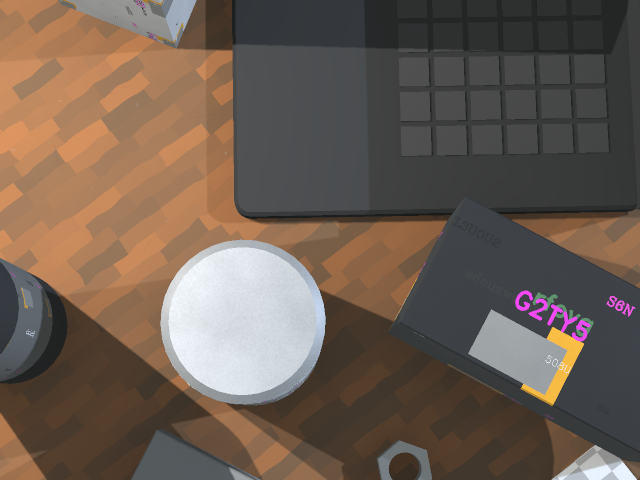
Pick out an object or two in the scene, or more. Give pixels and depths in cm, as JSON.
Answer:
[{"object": "can", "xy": [243, 322], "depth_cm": 55.8}]

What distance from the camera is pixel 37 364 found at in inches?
24.88

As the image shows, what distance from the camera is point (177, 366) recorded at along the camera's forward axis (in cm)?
55.7

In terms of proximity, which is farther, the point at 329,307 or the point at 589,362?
the point at 329,307

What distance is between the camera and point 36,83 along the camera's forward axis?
0.684 m

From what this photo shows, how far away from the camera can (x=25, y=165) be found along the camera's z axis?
678mm

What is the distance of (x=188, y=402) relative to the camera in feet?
2.170

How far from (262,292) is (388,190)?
0.133 meters

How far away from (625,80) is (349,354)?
210mm

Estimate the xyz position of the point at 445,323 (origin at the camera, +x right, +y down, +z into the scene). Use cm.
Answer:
(5.9, 3.9, 59.1)

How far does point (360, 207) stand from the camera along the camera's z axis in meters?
0.665

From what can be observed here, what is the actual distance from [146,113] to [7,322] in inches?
7.28

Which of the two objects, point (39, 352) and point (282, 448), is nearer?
point (39, 352)

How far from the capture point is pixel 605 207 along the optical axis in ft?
2.189

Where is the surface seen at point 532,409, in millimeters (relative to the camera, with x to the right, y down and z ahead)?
(111, 88, 653)

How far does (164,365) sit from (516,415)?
18.8cm

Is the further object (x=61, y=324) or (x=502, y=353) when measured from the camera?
(x=61, y=324)

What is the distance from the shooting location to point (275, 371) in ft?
1.820
